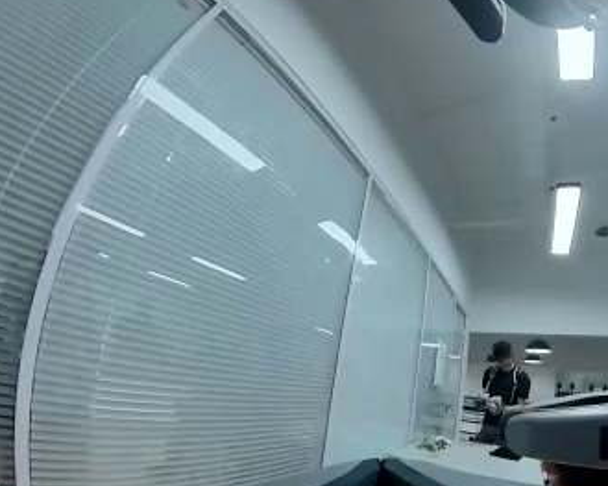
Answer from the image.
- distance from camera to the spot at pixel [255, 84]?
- ~117 cm
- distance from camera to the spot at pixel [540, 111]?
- ~203 cm
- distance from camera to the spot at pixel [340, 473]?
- ~8 cm
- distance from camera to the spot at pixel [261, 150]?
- ~115 cm
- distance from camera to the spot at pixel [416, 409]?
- ~185 cm
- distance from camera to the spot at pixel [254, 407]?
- ~89 cm
